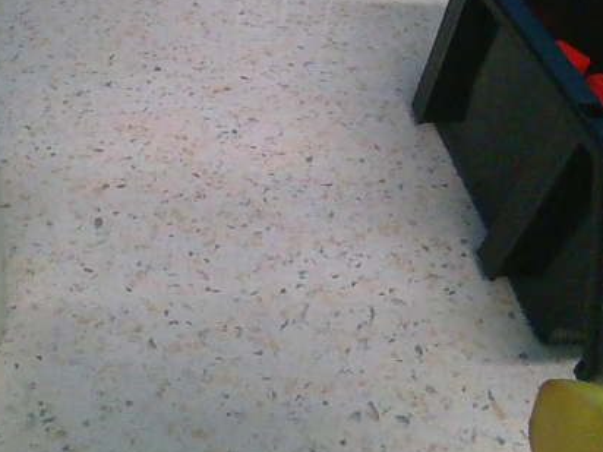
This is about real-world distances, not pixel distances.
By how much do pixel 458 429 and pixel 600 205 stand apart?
0.258 feet

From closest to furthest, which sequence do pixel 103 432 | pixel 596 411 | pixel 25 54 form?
pixel 596 411, pixel 103 432, pixel 25 54

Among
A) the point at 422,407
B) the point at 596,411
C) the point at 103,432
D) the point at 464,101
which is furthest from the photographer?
the point at 464,101

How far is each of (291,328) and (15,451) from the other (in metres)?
0.093

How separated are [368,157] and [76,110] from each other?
0.450 feet

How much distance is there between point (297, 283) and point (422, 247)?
0.177ft

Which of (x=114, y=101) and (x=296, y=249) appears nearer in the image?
(x=296, y=249)

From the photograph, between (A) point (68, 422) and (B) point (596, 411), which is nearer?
(B) point (596, 411)

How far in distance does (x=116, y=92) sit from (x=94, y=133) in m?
0.032

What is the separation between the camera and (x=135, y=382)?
0.177m

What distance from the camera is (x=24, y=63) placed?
0.901 ft

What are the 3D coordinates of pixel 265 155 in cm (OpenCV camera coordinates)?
(-1.6, -3.1, 25.3)

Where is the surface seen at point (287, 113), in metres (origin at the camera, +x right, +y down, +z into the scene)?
(-0.007, -0.055, 0.274)

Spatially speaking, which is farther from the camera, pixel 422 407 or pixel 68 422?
pixel 422 407

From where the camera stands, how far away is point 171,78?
0.281m

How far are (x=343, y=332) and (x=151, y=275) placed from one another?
0.071 m

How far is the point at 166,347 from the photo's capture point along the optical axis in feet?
0.613

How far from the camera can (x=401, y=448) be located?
0.178m

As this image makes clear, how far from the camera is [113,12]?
31.5 centimetres

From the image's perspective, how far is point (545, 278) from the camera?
0.660 feet

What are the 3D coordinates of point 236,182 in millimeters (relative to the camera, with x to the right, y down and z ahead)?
(-28, -19, 240)

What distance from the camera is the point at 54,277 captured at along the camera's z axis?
19.7 centimetres

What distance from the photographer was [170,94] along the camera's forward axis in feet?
0.897
